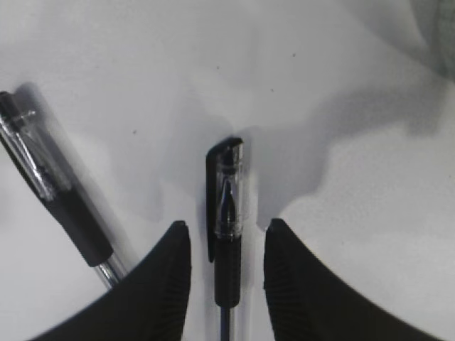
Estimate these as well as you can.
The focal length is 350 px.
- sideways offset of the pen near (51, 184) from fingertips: 0.060 m left
